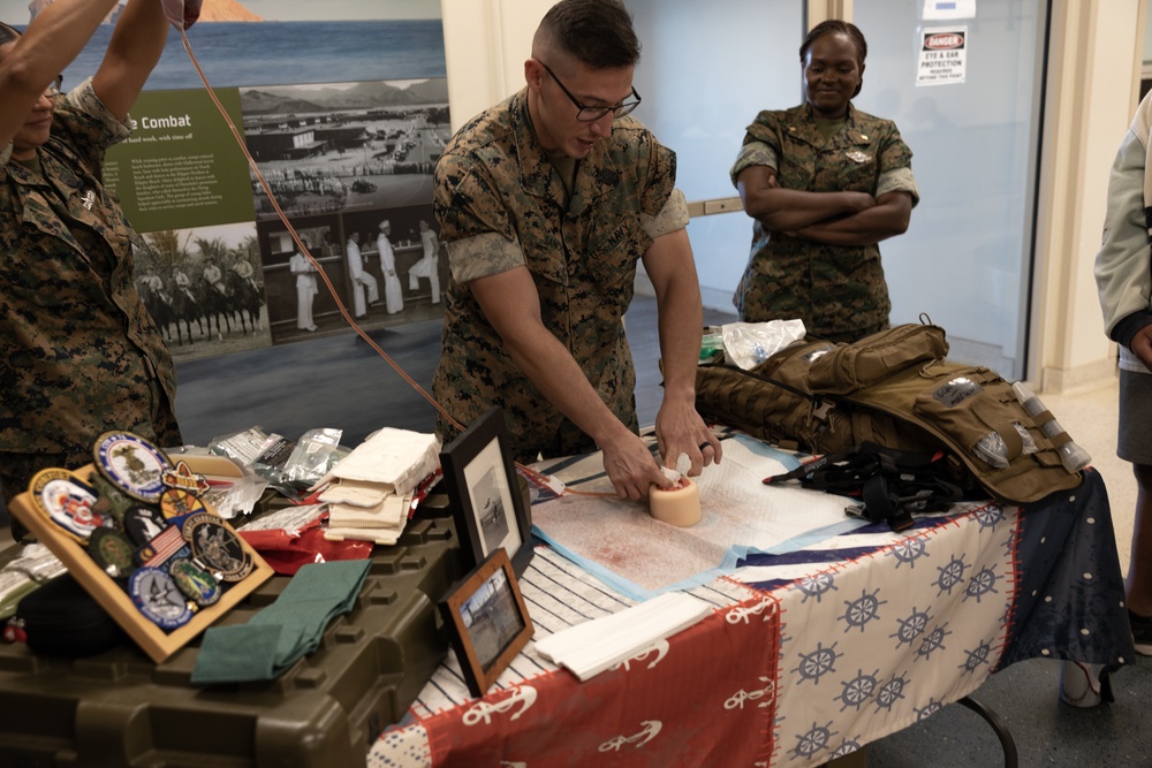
**Which has more distance from the camera: the black eyeglasses at 595,111 or the green folded cloth?**
the black eyeglasses

**i need the depth for the framed photograph at 487,494**
200 cm

**Sanity check: how long is the framed photograph at 487,494 really?**
23 cm

**Tell me the actual length of the black eyeglasses at 595,111.**
17 cm

